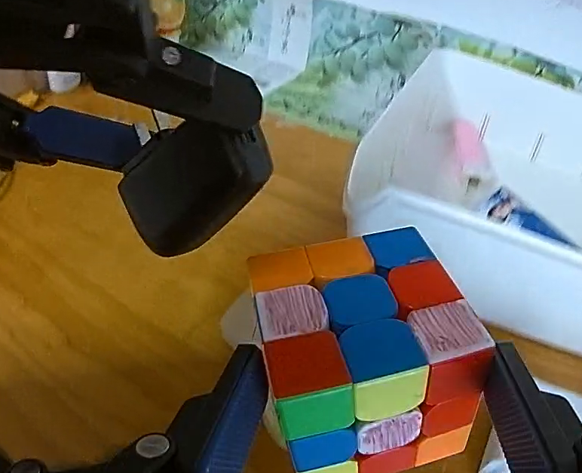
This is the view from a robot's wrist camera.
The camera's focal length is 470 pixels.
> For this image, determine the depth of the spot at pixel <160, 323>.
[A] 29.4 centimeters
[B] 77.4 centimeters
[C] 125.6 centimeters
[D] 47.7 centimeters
[A]
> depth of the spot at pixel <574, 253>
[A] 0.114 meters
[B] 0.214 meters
[B]
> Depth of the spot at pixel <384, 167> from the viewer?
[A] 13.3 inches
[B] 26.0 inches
[A]
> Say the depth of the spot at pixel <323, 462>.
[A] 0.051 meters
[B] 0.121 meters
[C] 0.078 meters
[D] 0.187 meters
[B]
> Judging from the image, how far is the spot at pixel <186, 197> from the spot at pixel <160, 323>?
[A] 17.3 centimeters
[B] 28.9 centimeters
[A]
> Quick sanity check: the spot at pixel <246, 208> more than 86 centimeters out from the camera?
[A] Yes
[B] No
[B]
